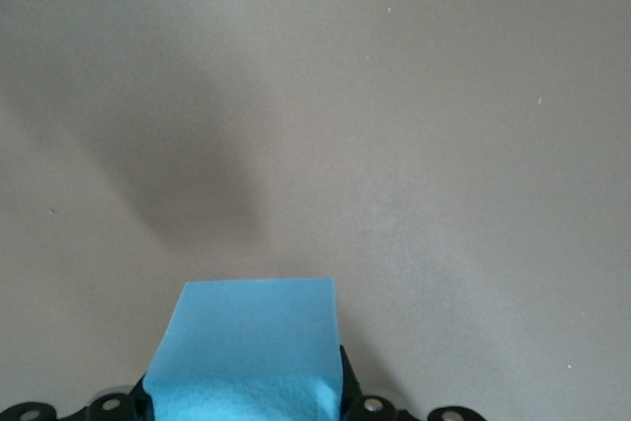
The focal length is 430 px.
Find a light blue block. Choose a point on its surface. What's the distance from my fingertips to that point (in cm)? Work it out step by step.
Where the fingertips would meet: at (254, 381), depth ~ 16.4 cm
Light blue block: at (242, 380), depth ~ 12.6 cm
Forward = object depth - fingertip depth = 12.6 - 16.4 = -3.8 cm
Right of the fingertips ~ -0.1 cm
Down from the fingertips ~ -1.4 cm
Straight-line distance = sqrt(forward**2 + right**2 + down**2) = sqrt((-3.8)**2 + (-0.1)**2 + (-1.4)**2) = 4.1 cm
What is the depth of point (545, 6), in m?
0.24
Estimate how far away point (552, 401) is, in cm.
31.9
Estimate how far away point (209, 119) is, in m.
0.25
